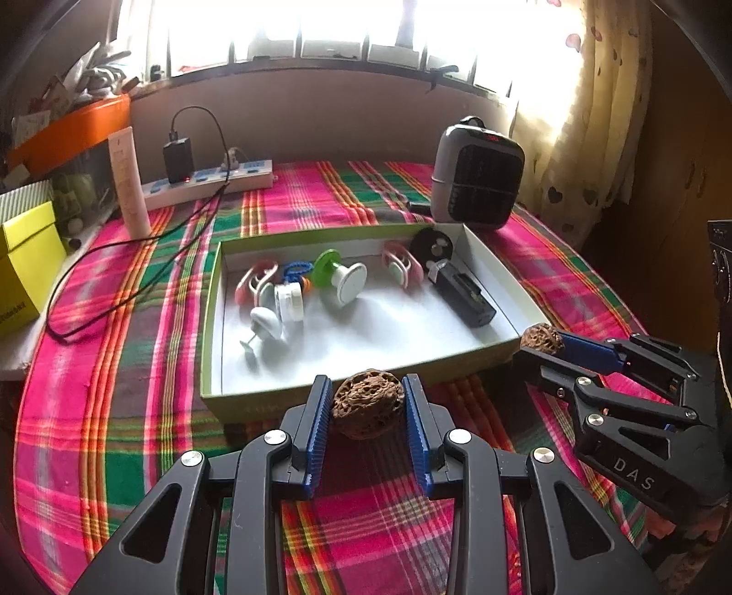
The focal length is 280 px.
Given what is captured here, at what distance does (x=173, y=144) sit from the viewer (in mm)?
292

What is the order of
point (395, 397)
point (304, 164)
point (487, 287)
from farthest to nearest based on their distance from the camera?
point (304, 164), point (487, 287), point (395, 397)

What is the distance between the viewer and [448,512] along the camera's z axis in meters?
0.124

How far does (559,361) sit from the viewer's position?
0.120 meters

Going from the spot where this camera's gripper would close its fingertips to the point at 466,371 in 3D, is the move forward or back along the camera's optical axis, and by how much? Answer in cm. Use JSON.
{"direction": "forward", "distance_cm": 5.3}

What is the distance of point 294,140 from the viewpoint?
49.9 cm

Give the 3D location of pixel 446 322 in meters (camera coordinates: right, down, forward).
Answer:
(0.066, 0.010, 0.223)

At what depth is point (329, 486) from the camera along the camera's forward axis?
131 millimetres

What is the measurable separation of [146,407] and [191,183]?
34.0cm

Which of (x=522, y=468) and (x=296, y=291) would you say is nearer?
(x=522, y=468)

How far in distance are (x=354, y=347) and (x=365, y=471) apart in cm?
8.7

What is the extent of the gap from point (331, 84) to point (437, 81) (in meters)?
0.245

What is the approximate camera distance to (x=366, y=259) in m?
0.267

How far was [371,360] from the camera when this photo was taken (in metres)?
0.191

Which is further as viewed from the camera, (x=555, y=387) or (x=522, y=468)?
(x=555, y=387)

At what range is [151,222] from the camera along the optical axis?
300 millimetres

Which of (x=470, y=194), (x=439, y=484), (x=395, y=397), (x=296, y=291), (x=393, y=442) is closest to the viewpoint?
(x=439, y=484)

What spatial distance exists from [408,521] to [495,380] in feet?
0.389

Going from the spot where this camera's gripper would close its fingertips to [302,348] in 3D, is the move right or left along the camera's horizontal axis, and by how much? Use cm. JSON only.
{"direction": "left", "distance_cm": 4.4}

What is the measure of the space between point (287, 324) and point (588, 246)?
107.0 cm

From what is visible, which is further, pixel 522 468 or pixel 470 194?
pixel 470 194

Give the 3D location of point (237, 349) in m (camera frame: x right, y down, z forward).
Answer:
(-0.090, 0.027, 0.182)

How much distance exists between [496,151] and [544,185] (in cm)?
54.3

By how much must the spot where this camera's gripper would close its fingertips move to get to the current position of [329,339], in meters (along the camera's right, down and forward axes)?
(-0.026, -0.014, 0.068)

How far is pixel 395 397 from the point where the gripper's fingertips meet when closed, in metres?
0.030

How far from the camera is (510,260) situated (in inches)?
12.14

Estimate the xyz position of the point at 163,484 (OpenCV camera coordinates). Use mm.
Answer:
(-53, 45, 49)
